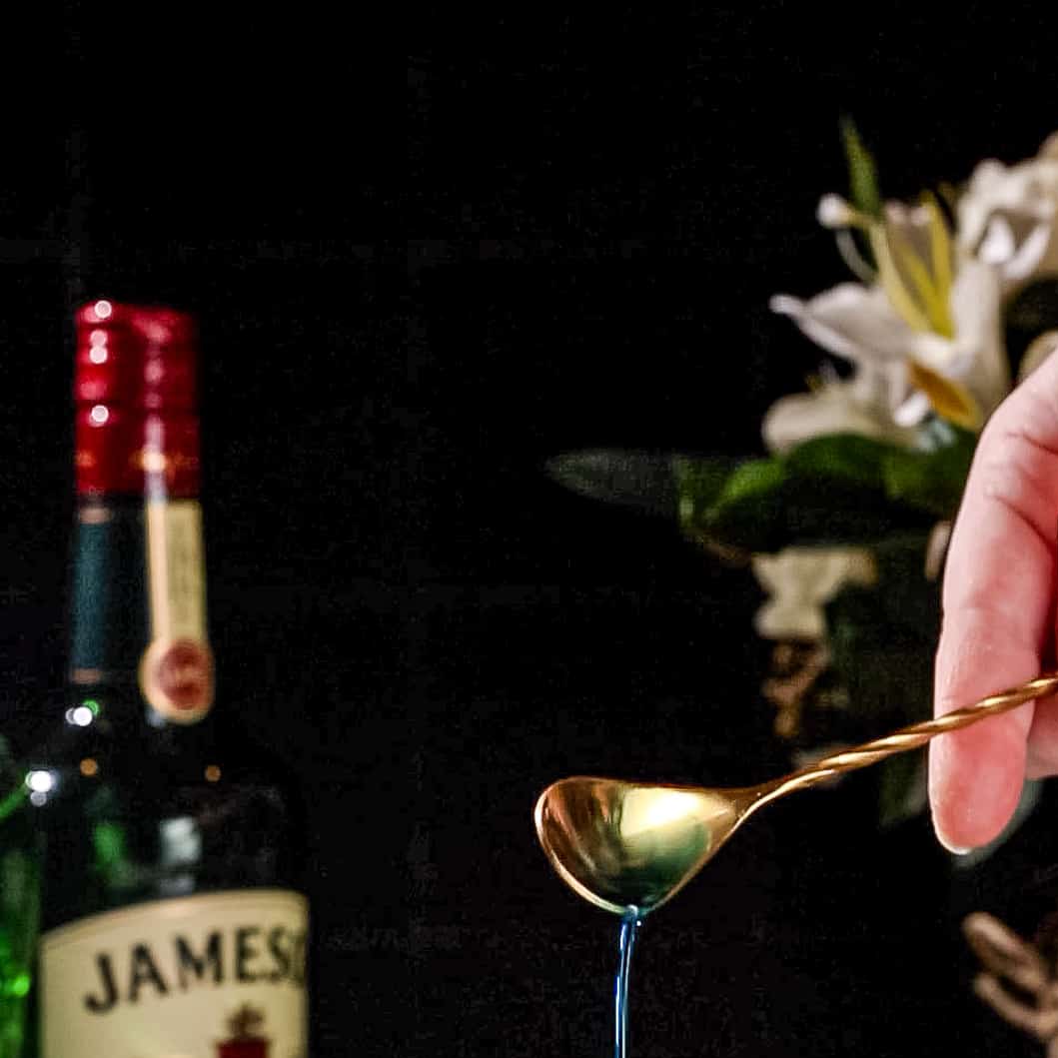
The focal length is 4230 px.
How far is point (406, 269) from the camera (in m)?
1.08
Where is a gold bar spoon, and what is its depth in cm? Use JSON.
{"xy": [699, 817], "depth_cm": 78.2}
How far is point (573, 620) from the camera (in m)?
1.09
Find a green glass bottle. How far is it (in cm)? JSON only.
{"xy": [175, 1006], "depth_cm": 97.5}
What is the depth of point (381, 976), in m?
1.10
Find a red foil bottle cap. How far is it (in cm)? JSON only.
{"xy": [135, 402], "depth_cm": 98.5}
